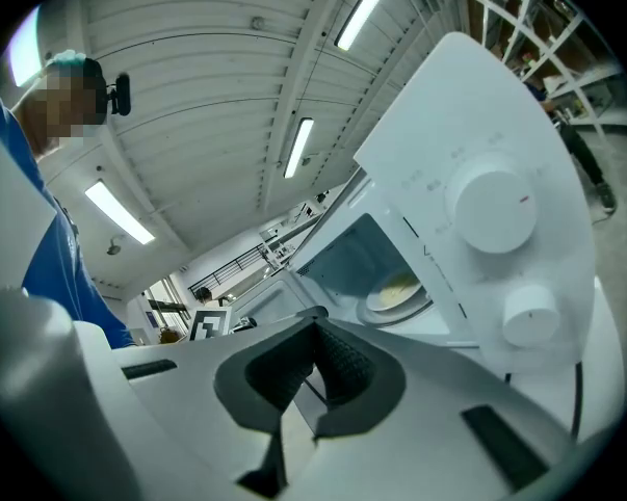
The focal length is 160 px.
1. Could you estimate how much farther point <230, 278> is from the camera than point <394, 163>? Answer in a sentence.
Along the viewing axis, point <230, 278> lies beyond point <394, 163> by 166.8in.
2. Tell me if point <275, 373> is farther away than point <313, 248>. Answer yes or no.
No
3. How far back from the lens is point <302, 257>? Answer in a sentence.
The depth of point <302, 257> is 12.2in.
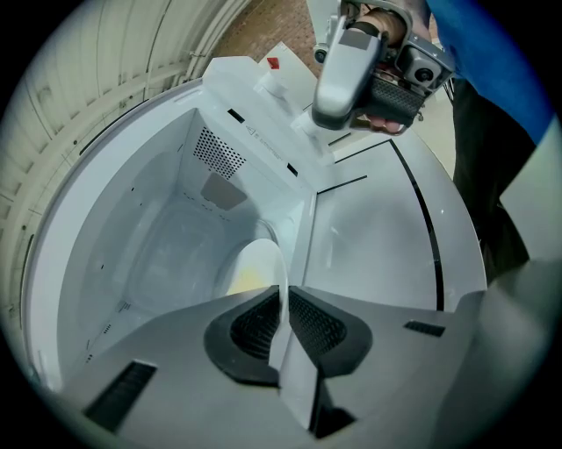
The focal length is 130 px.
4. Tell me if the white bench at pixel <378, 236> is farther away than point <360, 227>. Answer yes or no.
No
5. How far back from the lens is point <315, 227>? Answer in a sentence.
The depth of point <315, 227> is 8.0in.
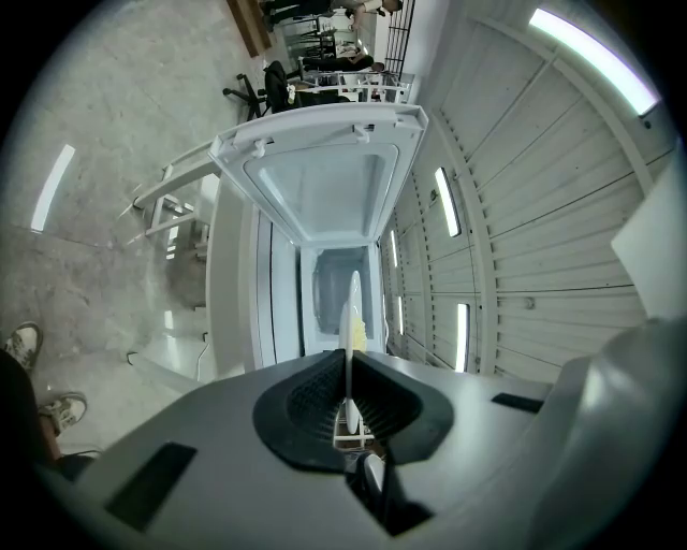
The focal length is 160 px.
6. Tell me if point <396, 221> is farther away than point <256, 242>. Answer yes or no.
Yes
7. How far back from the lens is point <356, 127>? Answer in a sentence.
The depth of point <356, 127> is 5.0in.
